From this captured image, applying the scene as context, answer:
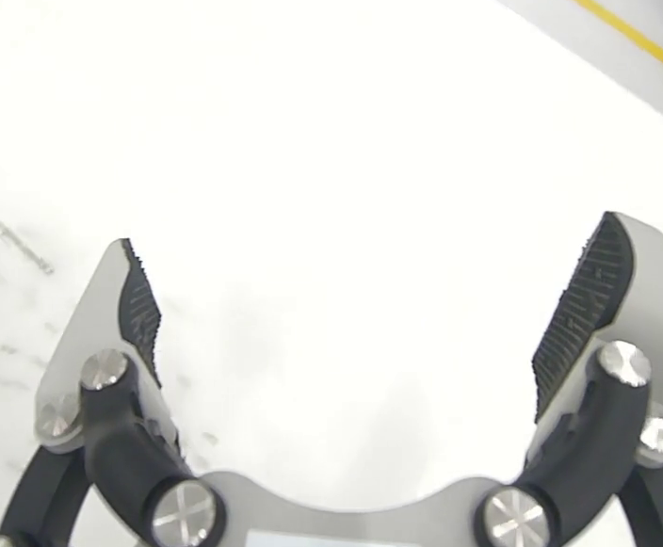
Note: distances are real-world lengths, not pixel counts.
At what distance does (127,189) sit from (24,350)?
88 millimetres

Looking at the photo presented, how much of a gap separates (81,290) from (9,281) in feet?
0.105

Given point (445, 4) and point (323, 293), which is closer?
point (323, 293)

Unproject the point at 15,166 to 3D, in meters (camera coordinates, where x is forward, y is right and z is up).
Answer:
(0.220, -0.157, 0.053)

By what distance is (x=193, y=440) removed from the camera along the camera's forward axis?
0.206m

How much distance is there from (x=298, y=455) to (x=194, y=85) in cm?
20.8

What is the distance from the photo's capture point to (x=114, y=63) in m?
0.250

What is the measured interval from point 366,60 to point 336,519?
0.957 ft

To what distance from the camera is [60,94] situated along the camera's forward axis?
237mm

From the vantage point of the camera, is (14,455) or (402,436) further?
(402,436)

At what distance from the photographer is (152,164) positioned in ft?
0.778

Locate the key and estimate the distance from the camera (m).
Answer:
[20,244], 0.211 m

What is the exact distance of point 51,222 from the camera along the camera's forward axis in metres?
0.217

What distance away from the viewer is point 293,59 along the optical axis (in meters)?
0.279

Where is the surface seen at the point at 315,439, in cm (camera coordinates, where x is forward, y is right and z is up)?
(21.8, -0.5, -7.5)

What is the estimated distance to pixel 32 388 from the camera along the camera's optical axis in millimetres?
197

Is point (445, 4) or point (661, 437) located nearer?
point (661, 437)

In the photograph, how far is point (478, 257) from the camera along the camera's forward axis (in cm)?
26.7
